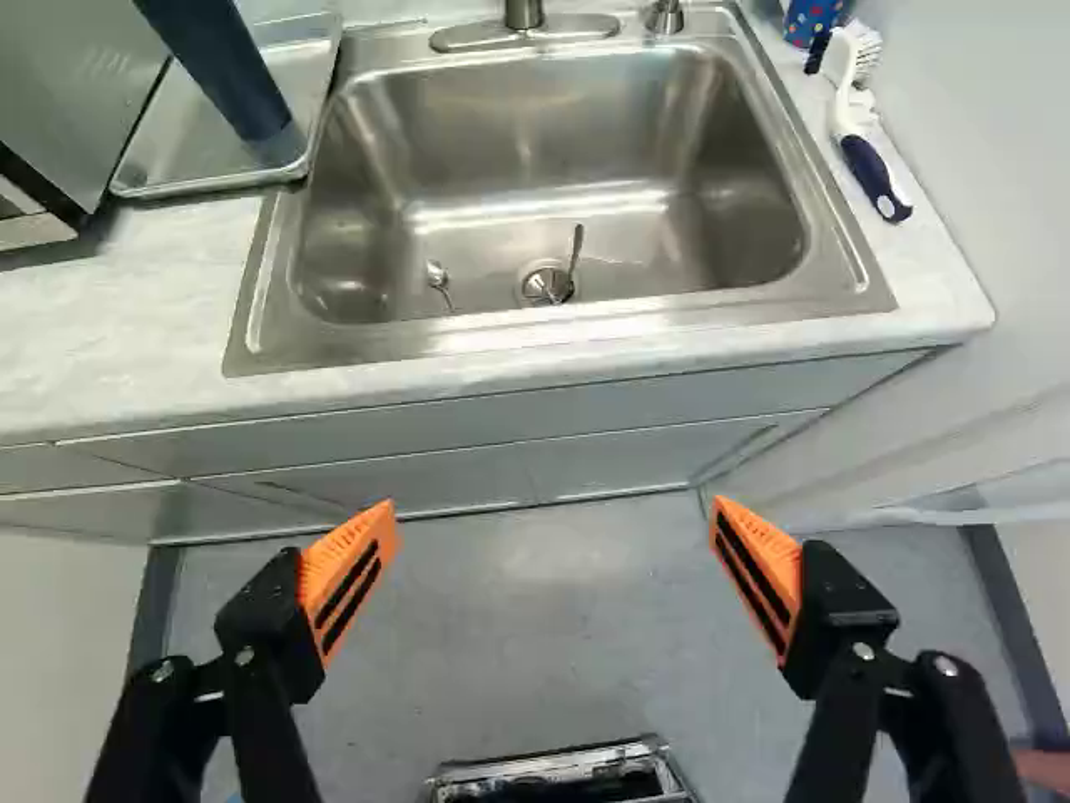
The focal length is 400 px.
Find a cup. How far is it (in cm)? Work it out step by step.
Position in the image: (216, 72)
Edge pixels: (202, 89), (256, 46)
Apparent size = √((256 - 202)² + (89 - 46)²) = 69 px
Physical size ≈ 6.7 cm
Depth = focal length · physical size / apparent size = 400 · 6.7 / 69 = 38.8 cm
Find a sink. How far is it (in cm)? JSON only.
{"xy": [570, 126], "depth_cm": 56.3}
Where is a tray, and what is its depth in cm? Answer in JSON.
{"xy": [184, 139], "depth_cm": 46.1}
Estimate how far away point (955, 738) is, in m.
0.082
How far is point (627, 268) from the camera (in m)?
0.634
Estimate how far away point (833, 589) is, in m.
0.110
